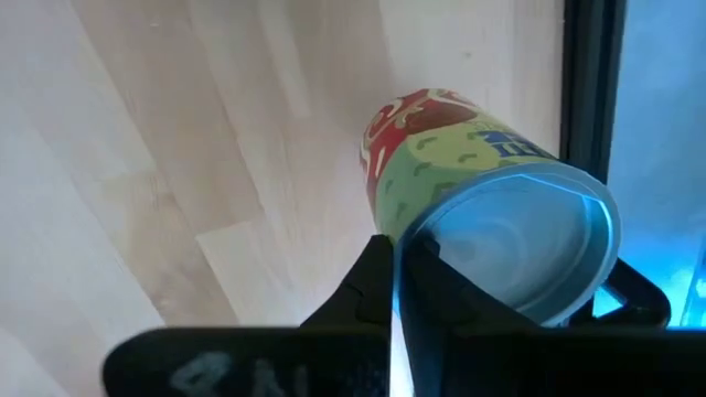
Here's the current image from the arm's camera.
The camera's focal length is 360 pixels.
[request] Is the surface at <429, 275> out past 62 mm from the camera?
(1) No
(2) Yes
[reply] (2) Yes
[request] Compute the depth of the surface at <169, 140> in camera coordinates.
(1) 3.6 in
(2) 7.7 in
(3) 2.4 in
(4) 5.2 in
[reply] (2) 7.7 in
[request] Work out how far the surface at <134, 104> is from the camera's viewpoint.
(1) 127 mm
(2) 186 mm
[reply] (2) 186 mm
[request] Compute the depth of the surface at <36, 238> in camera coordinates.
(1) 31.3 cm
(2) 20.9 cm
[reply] (2) 20.9 cm
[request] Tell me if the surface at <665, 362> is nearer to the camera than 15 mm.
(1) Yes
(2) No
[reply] (2) No
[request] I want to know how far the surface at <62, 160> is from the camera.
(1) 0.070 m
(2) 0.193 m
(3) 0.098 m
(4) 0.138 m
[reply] (2) 0.193 m
